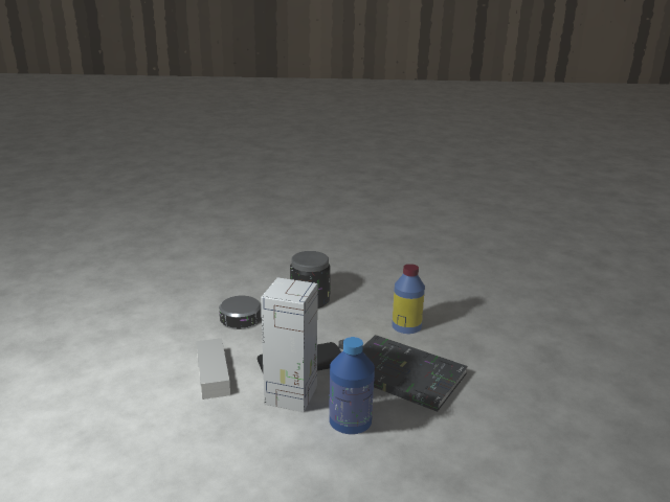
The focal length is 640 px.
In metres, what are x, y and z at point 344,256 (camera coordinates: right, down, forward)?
(0.025, 0.014, 1.598)

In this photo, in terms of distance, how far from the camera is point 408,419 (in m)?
1.030

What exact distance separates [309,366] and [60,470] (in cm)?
39.4

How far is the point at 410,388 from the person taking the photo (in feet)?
3.546

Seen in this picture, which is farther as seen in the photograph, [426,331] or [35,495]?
[426,331]

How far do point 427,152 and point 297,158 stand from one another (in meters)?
0.517

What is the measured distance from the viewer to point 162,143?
100.24 inches

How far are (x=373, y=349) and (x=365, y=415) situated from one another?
0.210 meters

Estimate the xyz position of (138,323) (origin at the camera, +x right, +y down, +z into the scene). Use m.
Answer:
(-0.396, 0.147, 1.287)

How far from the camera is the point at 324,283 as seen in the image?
1334 millimetres

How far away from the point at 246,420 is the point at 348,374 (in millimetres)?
194

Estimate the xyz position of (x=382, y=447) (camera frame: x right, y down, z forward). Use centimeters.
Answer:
(7.3, 29.9, 97.1)

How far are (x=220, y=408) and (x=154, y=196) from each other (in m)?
1.094

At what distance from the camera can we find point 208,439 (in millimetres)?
979

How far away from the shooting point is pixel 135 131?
107.23 inches

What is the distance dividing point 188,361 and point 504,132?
2077 mm

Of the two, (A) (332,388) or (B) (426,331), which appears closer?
(A) (332,388)

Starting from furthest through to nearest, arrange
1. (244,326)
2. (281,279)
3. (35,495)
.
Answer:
1. (244,326)
2. (281,279)
3. (35,495)

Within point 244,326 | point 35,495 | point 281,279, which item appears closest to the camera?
point 35,495

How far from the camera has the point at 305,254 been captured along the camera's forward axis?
135.9 cm

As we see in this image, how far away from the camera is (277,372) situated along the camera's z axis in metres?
1.025

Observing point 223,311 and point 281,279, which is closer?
point 281,279

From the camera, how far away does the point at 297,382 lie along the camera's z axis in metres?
1.021
